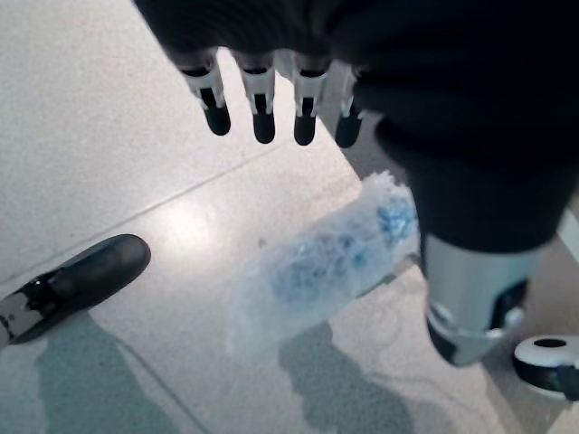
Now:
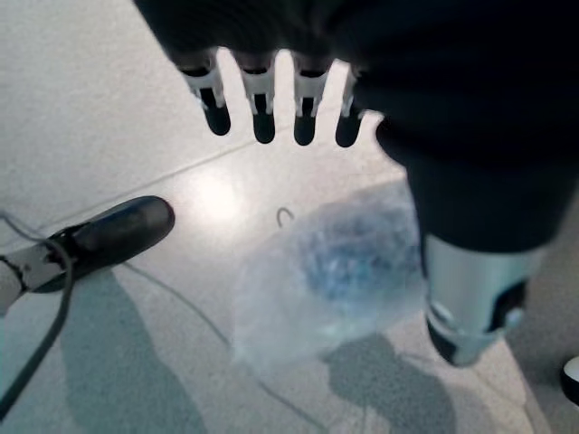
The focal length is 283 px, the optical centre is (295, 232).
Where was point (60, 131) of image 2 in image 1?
[27, 178]
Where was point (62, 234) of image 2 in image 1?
[37, 282]
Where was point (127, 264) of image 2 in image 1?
[103, 305]
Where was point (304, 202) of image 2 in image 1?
[274, 227]
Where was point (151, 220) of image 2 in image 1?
[127, 257]
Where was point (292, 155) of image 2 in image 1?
[260, 183]
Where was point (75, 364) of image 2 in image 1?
[55, 413]
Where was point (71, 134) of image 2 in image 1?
[39, 180]
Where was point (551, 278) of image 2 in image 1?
hidden
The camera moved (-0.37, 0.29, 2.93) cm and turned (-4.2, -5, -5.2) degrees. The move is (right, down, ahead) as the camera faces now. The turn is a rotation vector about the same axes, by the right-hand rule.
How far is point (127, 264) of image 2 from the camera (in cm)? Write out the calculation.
Match in image 1: (103, 305)
Lens distortion: small
Without the rotation = (103, 305) rotated by (4.2, 5, 5.2) degrees = (135, 265)
Shift in x = 135 - 127 = 8 px, too small to triangulate
Depth by eye ~ 40.4 cm
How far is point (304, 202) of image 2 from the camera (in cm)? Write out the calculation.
Match in image 1: (274, 227)
Lens distortion: small
Without the rotation = (274, 227) rotated by (4.2, 5, 5.2) degrees = (300, 205)
Shift in x = 300 - 304 = -4 px, too small to triangulate
Depth by eye ~ 44.7 cm
